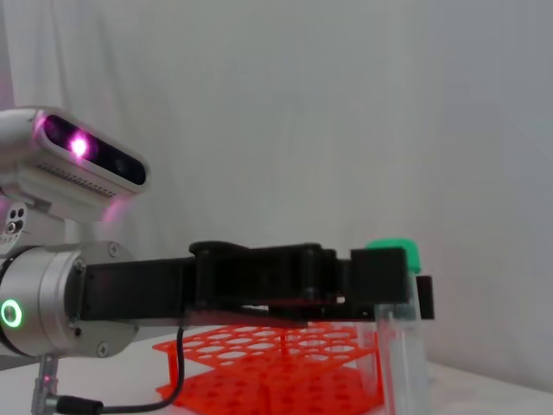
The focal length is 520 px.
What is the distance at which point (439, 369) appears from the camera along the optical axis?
0.60m

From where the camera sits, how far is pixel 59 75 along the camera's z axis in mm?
1139

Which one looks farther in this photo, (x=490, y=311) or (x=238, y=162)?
(x=238, y=162)

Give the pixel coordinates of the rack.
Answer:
(260, 367)

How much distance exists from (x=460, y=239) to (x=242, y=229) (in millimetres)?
381

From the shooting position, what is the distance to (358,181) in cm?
68.8

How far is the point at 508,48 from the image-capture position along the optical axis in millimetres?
534

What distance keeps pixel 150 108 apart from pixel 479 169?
2.186 ft

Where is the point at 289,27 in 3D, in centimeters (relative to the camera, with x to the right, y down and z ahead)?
(0.9, -25.8, 74.7)

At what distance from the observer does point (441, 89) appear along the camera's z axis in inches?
23.27

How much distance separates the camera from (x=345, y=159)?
0.70 metres

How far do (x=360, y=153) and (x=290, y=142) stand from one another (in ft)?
0.42

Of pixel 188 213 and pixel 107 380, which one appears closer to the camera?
pixel 107 380

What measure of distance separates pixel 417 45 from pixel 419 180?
155 millimetres

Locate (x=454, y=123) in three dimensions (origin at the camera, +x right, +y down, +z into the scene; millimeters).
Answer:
(190, -95, 584)

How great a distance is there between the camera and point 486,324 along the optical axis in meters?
0.59

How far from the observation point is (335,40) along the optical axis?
2.263 ft
